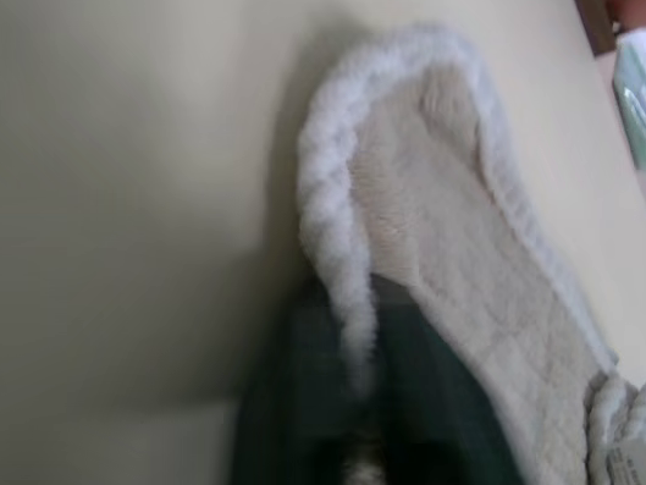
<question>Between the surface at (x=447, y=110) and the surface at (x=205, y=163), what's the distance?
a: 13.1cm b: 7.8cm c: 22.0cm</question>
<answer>b</answer>
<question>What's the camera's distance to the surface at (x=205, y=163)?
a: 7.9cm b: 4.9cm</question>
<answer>a</answer>
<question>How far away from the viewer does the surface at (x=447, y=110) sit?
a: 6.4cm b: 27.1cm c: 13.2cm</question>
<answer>c</answer>
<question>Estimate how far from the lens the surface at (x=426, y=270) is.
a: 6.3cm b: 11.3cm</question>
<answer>b</answer>
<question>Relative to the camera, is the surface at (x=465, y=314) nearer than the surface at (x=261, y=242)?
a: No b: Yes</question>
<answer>a</answer>
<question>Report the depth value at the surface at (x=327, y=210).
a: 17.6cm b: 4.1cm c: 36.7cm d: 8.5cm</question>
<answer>d</answer>
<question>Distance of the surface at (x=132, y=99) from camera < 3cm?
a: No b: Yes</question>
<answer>a</answer>
